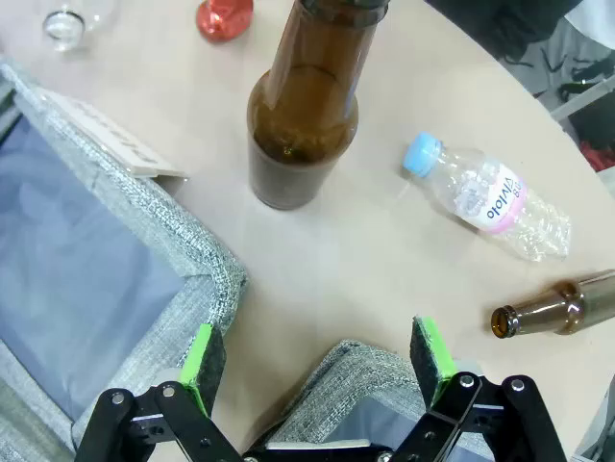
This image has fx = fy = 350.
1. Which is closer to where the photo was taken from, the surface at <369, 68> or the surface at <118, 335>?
surface at <118, 335>
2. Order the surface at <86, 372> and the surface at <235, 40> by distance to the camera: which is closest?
surface at <86, 372>
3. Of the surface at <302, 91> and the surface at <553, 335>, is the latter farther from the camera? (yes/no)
yes
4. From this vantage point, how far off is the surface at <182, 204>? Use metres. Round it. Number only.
0.25
